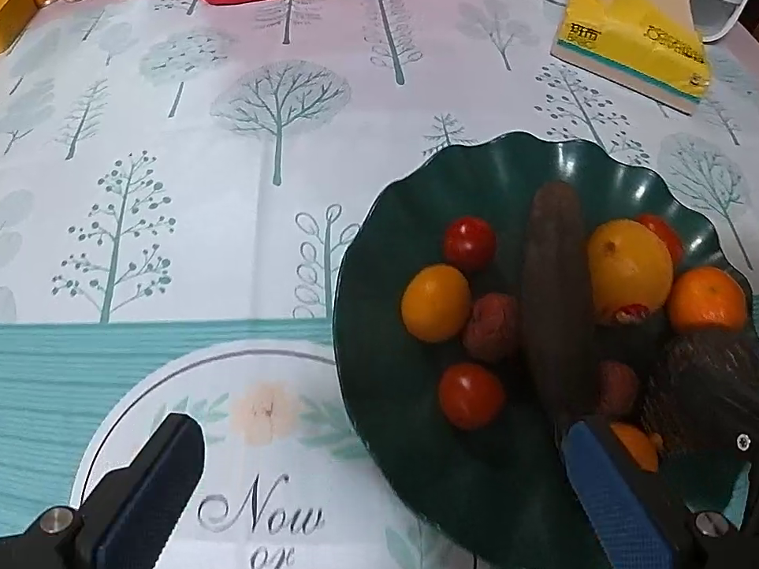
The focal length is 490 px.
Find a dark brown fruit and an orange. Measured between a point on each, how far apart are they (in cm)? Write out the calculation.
Dark brown fruit: at (489, 340), depth: about 21.0 cm
Orange: at (437, 300), depth: about 21.7 cm
Offset across the image: about 2.9 cm
Depth offset = 21.7 - 21.0 = 0.7 cm
Distance = sqrt(offset across the image^2 + depth offset^2) = sqrt(2.9^2 + 0.7^2) = 3.0 cm
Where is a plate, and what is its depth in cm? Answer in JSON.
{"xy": [493, 485], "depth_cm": 20.0}
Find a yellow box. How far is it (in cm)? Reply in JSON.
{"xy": [8, 5], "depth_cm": 36.4}
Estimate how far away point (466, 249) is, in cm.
23.9
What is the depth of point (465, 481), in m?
0.197
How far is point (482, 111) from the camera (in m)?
0.322
